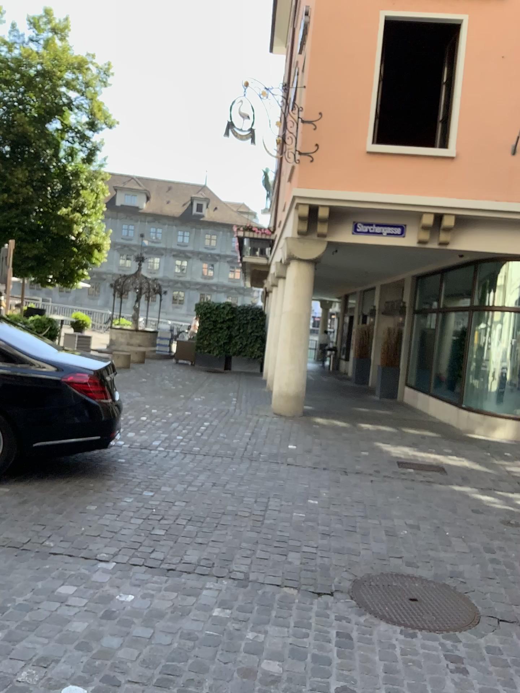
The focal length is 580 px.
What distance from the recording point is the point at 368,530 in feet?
14.3

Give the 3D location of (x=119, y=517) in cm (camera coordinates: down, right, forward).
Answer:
(126, -104, 425)

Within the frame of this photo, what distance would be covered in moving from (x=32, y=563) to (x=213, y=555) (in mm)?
1083

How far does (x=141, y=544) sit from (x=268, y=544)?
0.85 metres

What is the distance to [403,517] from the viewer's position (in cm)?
469

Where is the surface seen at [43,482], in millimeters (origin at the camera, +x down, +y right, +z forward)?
(1157, -1833, 4898)

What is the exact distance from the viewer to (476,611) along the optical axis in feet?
10.8

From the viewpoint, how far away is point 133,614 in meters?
2.89

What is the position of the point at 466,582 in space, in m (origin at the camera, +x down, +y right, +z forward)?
(1.50, 1.29, 3.67)

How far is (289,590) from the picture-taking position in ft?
10.9

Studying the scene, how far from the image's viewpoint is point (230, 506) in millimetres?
4656

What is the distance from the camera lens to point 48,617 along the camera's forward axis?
9.18ft

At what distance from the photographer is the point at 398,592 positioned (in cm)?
344

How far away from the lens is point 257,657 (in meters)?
2.61
